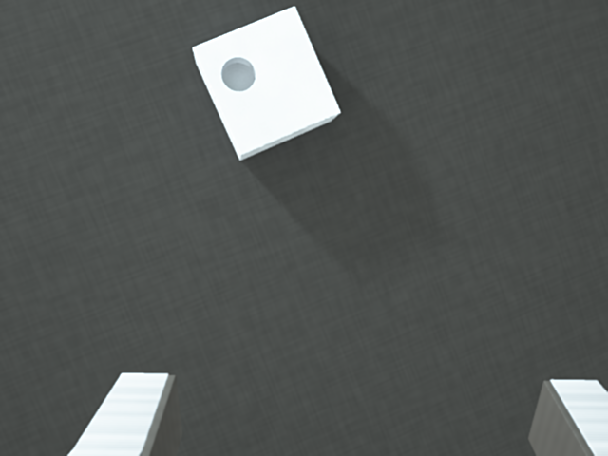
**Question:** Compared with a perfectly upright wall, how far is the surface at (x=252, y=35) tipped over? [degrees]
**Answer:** 90

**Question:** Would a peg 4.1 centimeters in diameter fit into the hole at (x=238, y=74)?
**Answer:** No

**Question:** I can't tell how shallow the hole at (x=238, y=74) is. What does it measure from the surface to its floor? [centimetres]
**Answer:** 1.3

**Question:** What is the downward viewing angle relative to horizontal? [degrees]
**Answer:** 82

